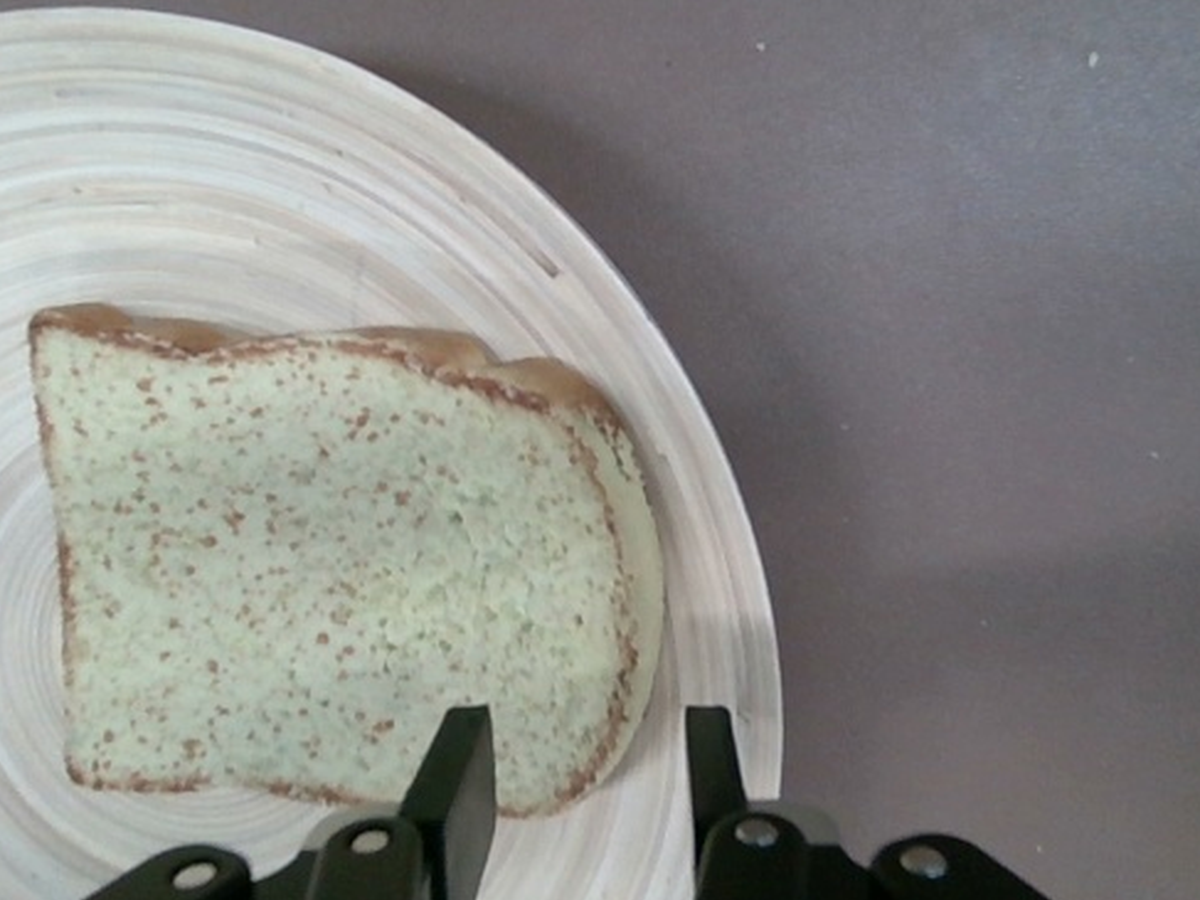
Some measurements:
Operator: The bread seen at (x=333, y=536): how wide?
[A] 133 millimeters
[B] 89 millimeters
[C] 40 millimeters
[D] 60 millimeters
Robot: [A] 133 millimeters
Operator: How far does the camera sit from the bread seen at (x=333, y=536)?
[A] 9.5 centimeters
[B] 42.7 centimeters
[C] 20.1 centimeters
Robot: [C] 20.1 centimeters
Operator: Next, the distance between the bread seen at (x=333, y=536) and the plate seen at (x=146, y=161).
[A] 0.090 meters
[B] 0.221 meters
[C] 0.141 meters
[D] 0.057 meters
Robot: [A] 0.090 meters
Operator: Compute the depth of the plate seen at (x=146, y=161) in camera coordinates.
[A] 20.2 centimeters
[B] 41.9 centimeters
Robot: [A] 20.2 centimeters
